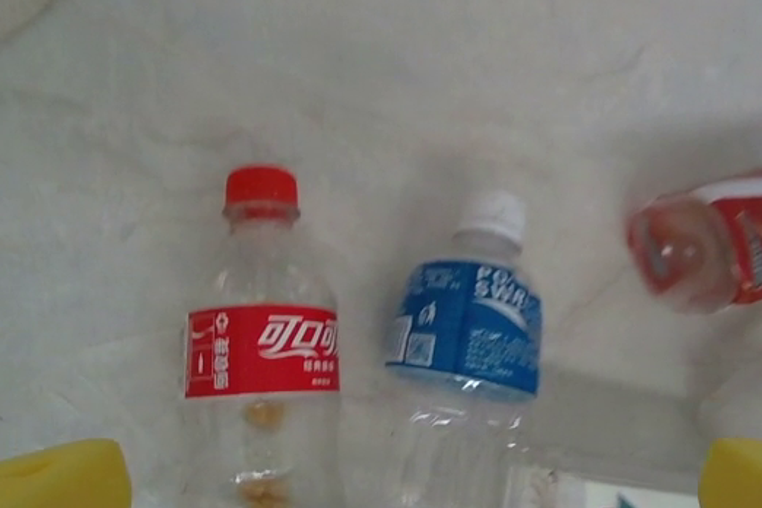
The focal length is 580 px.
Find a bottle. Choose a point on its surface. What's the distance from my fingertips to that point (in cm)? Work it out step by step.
Where the fingertips would meet: pixel (414, 469), depth ≈ 9.3 cm
Bottle: pixel (260, 499), depth ≈ 22.4 cm
Ahead = object depth - fingertip depth = 22.4 - 9.3 = 13.1 cm
Right of the fingertips ≈ -5.9 cm
Down from the fingertips ≈ 6.2 cm
Total distance = √(ahead² + right² + down²) = √(13.1² + (-5.9)² + 6.2²) = 15.6 cm
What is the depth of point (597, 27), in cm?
36.6
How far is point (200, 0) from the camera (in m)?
0.295
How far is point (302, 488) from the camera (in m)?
0.239
